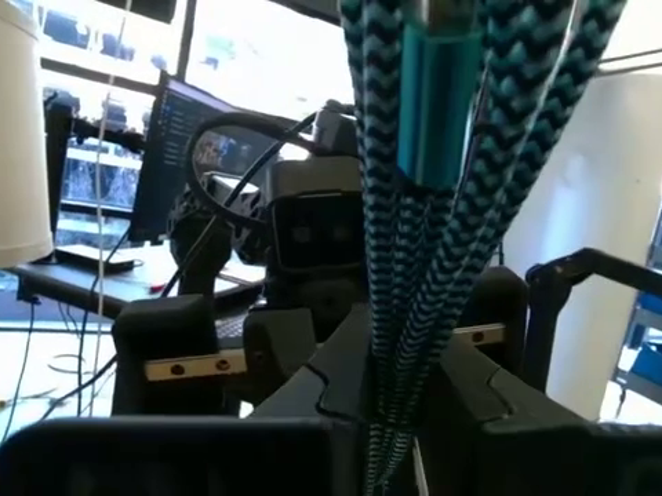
Estimate the camera's range to the spot at pixel (312, 350). Use centimeters. Tell me briefly.

Roughly 18.7 centimetres.

Estimate the camera's range to the spot at pixel (346, 212). Use centimeters. Tell me briefly.

Roughly 21.1 centimetres.

Estimate the camera's range to the spot at pixel (548, 120). Use centimeters. Tell me briefly.

Roughly 5.4 centimetres.

Estimate the camera's range to the spot at pixel (22, 70). Use centimeters. Tell me briefly.

Roughly 36.4 centimetres.

Estimate the camera's range to the spot at pixel (653, 360). Use centimeters. Tell me briefly.

Roughly 336.5 centimetres.

Estimate the camera's range to the spot at pixel (213, 79). Use centimeters. Tell me briefly.

Roughly 327.6 centimetres.

